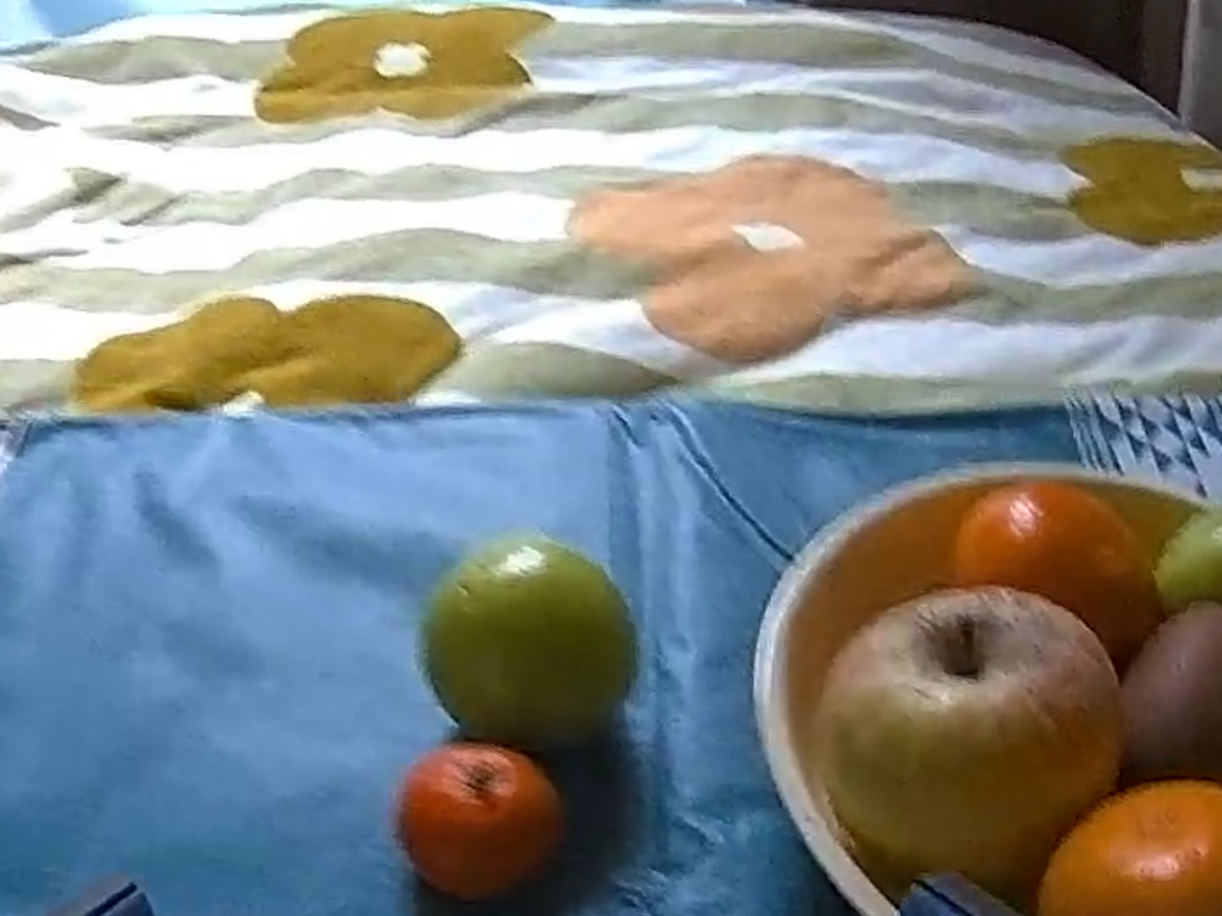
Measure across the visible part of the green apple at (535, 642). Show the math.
Actual size ~ 5.5 cm
Edge pixels: (422, 642), (637, 642)
Size in pixels = 637 - 422 = 215 px
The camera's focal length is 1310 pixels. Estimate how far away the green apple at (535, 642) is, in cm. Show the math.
Depth = focal length * actual size / size in pixels = 1310 * 5.5 / 215 = 33.5 cm
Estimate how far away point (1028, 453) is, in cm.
44.8
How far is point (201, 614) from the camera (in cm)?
39.7
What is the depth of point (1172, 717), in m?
0.292
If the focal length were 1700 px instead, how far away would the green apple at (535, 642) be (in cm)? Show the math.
Depth = focal length * actual size / size in pixels = 1700 * 5.5 / 215 = 43.5 cm
